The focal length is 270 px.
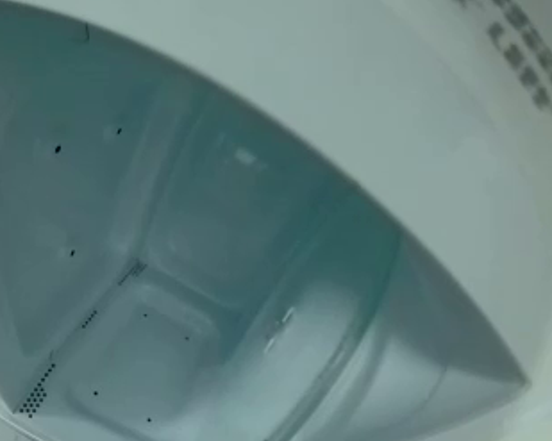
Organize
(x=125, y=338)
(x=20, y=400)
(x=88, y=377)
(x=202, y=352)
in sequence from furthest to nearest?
(x=202, y=352)
(x=125, y=338)
(x=88, y=377)
(x=20, y=400)

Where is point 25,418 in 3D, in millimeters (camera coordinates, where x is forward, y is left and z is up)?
(127, 215, -147)

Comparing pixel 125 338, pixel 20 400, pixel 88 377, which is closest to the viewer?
pixel 20 400

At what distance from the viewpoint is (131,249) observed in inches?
12.61

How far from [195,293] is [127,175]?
0.200m

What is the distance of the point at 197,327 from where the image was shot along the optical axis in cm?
34.2

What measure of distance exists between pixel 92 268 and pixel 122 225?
0.059m

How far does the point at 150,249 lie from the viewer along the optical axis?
0.351 metres

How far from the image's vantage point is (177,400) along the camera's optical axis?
23.7 cm

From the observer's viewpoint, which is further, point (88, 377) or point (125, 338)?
point (125, 338)

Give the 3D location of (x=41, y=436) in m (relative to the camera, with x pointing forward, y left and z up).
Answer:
(0.125, 0.200, -0.164)

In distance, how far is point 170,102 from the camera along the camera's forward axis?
24.9cm

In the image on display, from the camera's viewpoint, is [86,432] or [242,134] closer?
[86,432]

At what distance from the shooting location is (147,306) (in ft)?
1.057

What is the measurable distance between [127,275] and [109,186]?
0.517 ft

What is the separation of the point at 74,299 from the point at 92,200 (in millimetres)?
103

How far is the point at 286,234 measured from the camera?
33.1cm

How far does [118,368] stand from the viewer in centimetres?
22.8

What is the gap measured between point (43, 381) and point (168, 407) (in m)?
0.134

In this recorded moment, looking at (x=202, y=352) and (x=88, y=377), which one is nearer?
(x=88, y=377)

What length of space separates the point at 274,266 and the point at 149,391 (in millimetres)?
216

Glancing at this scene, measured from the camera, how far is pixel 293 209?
0.320 metres

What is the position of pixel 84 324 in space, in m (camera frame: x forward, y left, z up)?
(0.239, 0.213, -0.101)
